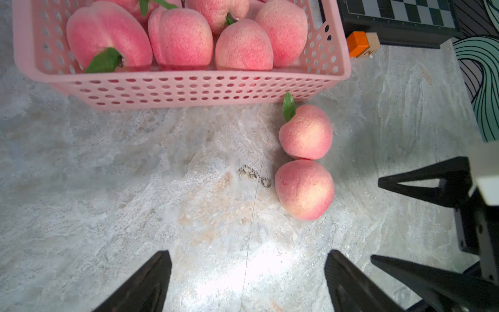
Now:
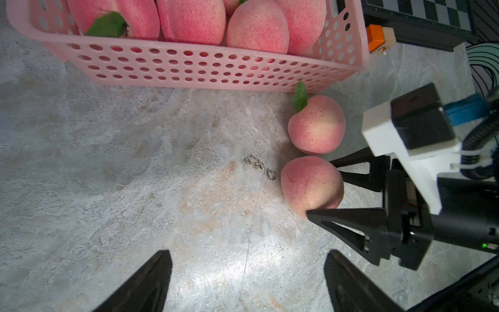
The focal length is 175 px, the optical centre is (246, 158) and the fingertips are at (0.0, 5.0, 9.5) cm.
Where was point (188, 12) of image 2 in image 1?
[177, 41]
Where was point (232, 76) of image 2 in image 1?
[222, 93]
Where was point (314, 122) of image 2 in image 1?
[302, 131]
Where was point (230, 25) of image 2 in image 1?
[217, 47]
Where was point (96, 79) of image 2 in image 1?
[96, 106]
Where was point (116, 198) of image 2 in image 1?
[119, 215]
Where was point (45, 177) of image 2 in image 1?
[53, 200]
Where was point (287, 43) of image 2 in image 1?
[271, 59]
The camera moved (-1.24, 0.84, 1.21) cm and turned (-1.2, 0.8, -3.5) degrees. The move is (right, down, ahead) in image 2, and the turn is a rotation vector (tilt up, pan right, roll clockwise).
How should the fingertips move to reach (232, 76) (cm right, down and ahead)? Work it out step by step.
Match in image 1: (222, 93)
Lens distortion: small
With the camera's turn undone = (222, 93) rotated by (1.2, -0.8, 3.5) degrees = (223, 87)
Shift in y = 87 - 76 = 11 px
Pixels from centre = 87 - 158 = -71 px
Depth = (focal length * move down - pixels from centre * move ahead) / shift = (175 * 0.84 - (-71) * 1.21) / 11 = (147 - (-85.91)) / 11 = 232.91 / 11 = 21.2 cm
Right of the camera ≈ -1.7 cm
Down from the camera ≈ -9.3 cm
Offset = (right, down, depth) - fingertips = (-1.7, -9.3, 21.2) - (0.0, 5.0, 9.5) = (-1.7, -14.3, 11.7) cm
Is that point where the fingertips would close? no
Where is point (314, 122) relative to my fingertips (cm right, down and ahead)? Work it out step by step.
Match in image 1: (302, 131)
Lens distortion: small
With the camera's turn undone = (302, 131) rotated by (1.2, -0.8, 3.5) degrees = (301, 131)
Shift in x = 301 - 314 = -13 px
Pixels from centre = 301 - 246 = 55 px
Depth = (focal length * move right - pixels from centre * move ahead) / shift = (175 * (-1.24) - 55 * 1.21) / (-13) = (-217 - 66.55) / (-13) = -283.55 / (-13) = 21.8 cm
Right of the camera ≈ 8.5 cm
Down from the camera ≈ -4.2 cm
Offset = (right, down, depth) - fingertips = (8.5, -4.2, 21.8) - (0.0, 5.0, 9.5) = (8.5, -9.2, 12.3) cm
Is that point where the fingertips would close? no
